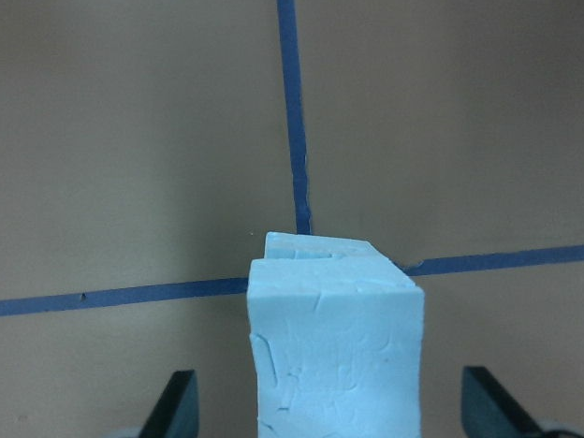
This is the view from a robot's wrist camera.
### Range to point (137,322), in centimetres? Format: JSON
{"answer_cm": 26.8}

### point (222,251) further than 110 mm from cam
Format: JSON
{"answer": true}

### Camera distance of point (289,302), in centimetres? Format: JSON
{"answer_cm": 14.8}

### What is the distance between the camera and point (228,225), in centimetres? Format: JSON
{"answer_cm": 26.2}

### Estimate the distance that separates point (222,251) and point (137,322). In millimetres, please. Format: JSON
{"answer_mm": 70}

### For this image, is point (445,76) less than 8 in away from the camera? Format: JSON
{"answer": false}

